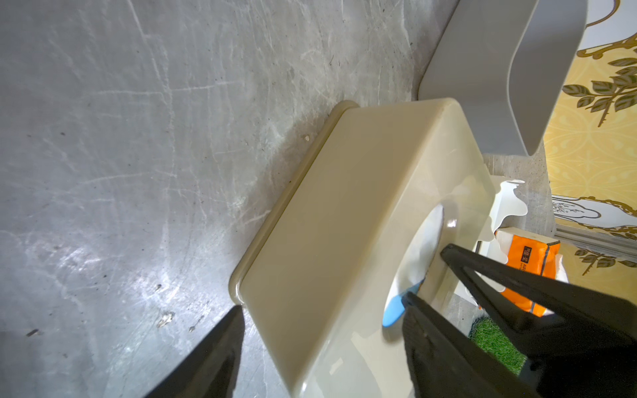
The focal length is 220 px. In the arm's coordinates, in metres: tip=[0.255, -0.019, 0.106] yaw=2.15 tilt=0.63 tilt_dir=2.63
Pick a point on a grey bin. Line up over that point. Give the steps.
Grey bin: pixel (507, 47)
Spot straight below the gripper: (252, 239)
Gap right in the image ≈ 0.196 m
Gap up in the image ≈ 0.142 m
Image right, in the arm's axes = (cos(yaw), sin(yaw)) = (cos(2.15), sin(2.15)) = (-0.547, 0.837)
Image up, in the arm's axes = (-sin(yaw), cos(yaw)) = (-0.837, -0.547)
Move = gap right × image right + gap up × image up = 0.196 × (-0.547, 0.837) + 0.142 × (-0.837, -0.547) = (-0.226, 0.086) m
Target = tip + move = (0.255, -0.019) + (-0.226, 0.086) = (0.029, 0.067) m
Length of the move = √((-0.226)² + 0.086²) = 0.242 m
Lined up to begin with (within 0.02 m)? 0.242 ≥ 0.02, so no
